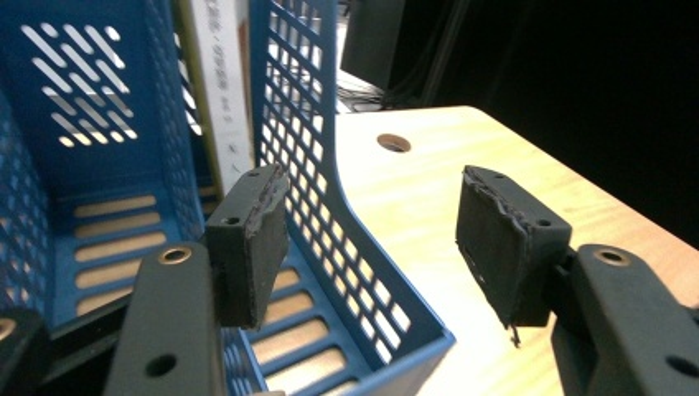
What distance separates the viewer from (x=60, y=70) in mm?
233

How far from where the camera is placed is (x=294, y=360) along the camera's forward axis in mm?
226

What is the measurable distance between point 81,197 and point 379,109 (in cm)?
180.2

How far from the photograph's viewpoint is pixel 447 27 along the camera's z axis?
1.50 m

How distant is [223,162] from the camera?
0.514 ft

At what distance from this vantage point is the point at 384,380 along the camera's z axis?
140 millimetres

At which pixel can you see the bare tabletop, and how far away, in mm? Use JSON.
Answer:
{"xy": [429, 205], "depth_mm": 390}

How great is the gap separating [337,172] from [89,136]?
19.5 cm

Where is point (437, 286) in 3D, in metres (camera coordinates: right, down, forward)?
(0.074, 0.074, 0.301)

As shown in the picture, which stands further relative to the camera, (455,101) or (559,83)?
(455,101)

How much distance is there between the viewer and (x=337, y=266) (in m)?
0.24

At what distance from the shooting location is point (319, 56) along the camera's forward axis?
0.727ft

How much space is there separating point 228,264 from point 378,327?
0.16 m

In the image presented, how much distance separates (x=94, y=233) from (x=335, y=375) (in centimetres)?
20.9

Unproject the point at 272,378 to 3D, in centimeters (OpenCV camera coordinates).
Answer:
(-4.7, 11.1, 21.9)

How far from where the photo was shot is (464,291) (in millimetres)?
303

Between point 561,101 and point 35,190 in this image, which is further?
point 561,101

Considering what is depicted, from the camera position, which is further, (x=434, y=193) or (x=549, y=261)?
(x=434, y=193)
